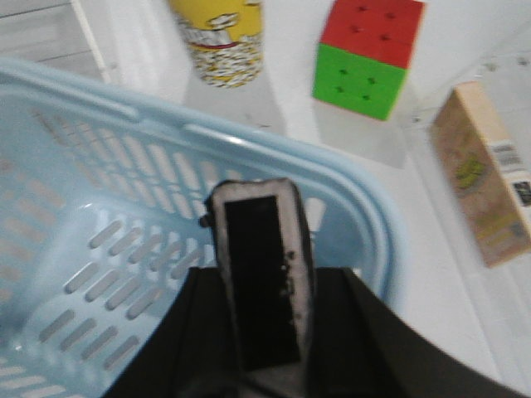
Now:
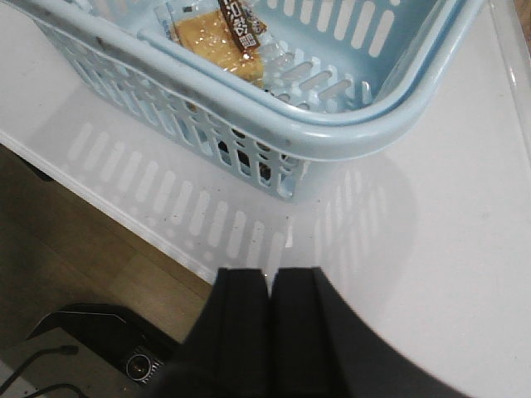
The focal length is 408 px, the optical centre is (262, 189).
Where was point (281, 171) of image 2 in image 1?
out of view
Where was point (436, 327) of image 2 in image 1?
out of view
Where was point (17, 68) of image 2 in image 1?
out of view
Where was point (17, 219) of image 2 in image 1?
out of view
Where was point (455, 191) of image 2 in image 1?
out of view
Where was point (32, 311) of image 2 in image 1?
out of view
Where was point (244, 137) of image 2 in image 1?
out of view
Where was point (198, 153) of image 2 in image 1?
out of view
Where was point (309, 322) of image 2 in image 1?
on the gripper
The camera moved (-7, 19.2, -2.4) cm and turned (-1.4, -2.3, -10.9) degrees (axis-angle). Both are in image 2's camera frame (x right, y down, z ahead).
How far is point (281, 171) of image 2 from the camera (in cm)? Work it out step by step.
Match in image 1: out of view, so can't triangulate
Depth: about 29.1 cm
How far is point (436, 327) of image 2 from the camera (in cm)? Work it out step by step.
Match in image 1: out of view, so can't triangulate
Depth: about 33.7 cm
